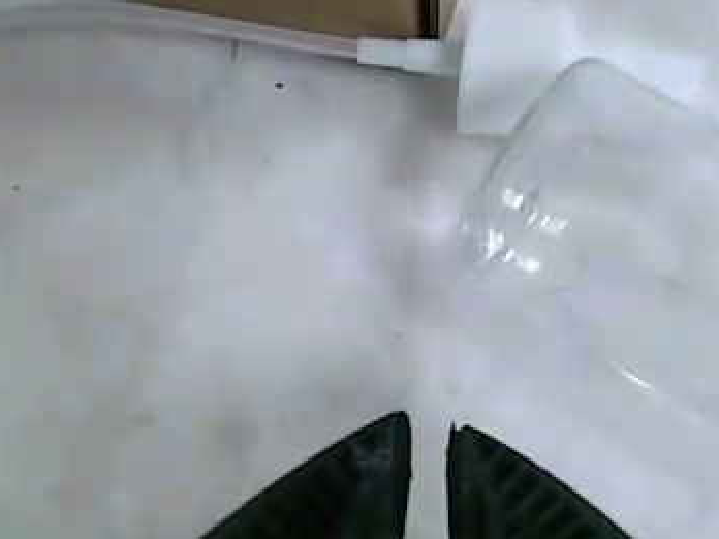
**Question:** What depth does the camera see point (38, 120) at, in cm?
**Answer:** 17.6

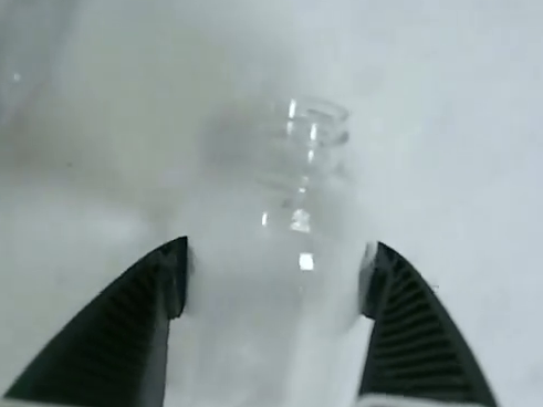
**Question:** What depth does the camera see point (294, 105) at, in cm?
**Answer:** 12.4

